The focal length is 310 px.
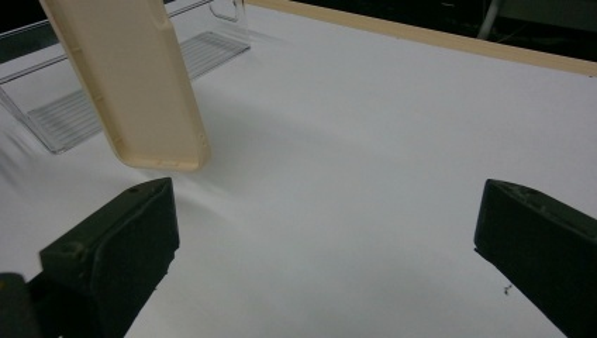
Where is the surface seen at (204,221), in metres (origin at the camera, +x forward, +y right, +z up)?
(0.214, -0.065, -0.037)

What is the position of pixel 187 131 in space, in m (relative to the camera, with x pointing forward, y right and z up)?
(0.192, -0.069, 0.023)

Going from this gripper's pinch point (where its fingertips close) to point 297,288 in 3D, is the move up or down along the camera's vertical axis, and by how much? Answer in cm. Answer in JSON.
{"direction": "down", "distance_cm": 6.3}

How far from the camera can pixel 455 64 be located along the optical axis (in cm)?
34.0

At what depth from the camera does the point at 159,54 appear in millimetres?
169

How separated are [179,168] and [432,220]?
0.568 ft

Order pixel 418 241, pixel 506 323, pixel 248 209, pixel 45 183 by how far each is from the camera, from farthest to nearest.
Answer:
1. pixel 45 183
2. pixel 248 209
3. pixel 418 241
4. pixel 506 323

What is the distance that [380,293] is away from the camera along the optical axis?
0.567 ft

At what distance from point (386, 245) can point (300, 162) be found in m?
0.09

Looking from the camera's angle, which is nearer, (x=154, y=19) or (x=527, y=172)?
(x=154, y=19)

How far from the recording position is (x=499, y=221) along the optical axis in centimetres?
7.8

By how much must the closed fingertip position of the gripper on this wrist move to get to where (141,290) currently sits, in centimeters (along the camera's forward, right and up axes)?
(-4.2, -4.5, -2.2)

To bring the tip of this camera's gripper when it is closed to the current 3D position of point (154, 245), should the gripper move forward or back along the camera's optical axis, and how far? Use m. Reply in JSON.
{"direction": "back", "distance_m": 0.037}

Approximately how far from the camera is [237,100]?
1.032ft

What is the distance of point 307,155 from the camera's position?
25.3cm

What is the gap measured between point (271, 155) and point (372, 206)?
0.09m

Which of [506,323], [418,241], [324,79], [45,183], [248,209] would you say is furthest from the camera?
[324,79]

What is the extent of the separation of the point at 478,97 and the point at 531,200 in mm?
261

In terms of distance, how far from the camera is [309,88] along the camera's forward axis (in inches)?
12.75

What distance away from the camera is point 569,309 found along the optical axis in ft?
0.21

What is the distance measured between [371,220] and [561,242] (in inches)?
5.63

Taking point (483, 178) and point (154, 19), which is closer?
point (154, 19)

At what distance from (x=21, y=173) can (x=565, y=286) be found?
13.72 inches

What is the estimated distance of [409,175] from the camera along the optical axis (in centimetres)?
23.2

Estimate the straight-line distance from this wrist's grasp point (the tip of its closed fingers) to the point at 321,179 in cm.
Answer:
12.2

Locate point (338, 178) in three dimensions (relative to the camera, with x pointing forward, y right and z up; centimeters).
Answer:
(23.4, 3.1, -0.7)

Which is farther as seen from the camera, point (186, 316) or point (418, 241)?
point (418, 241)
